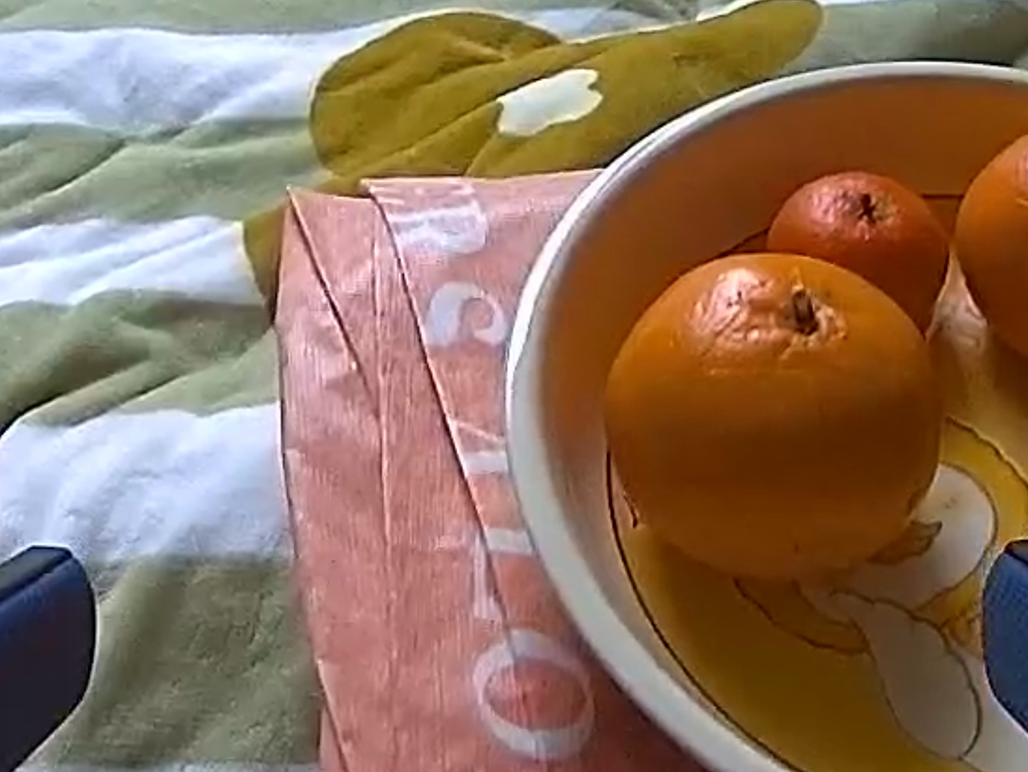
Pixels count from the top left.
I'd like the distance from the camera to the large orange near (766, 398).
226 mm or so.
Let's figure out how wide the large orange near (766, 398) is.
About 58 mm.
